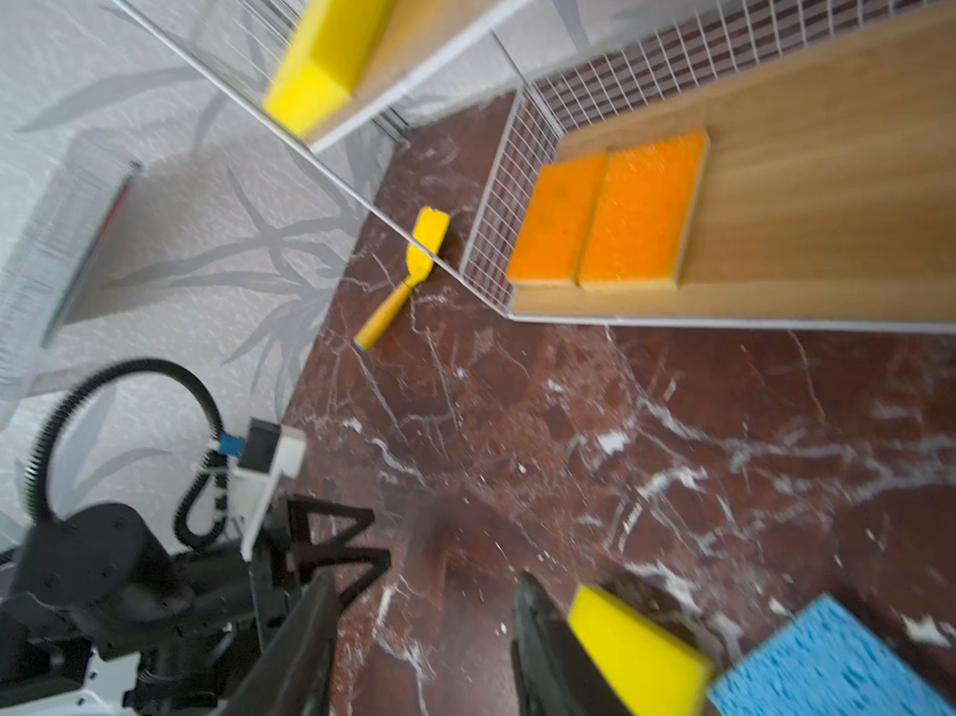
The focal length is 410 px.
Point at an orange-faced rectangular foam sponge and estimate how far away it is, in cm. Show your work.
Location: (635, 252)
Edge pixels: (626, 287), (659, 141)
Apparent span = √((659 − 626)² + (287 − 141)²) = 150 px
True span ≈ 11.9 cm
Depth = focal length × true span ÷ apparent span = 410 × 11.9 ÷ 150 = 32.5 cm
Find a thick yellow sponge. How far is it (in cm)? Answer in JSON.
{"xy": [347, 14], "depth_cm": 19.7}
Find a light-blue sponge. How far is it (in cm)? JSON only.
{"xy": [825, 666], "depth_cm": 18.9}
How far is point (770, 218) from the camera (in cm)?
26.7
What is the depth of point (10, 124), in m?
0.514
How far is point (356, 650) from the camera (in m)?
0.419
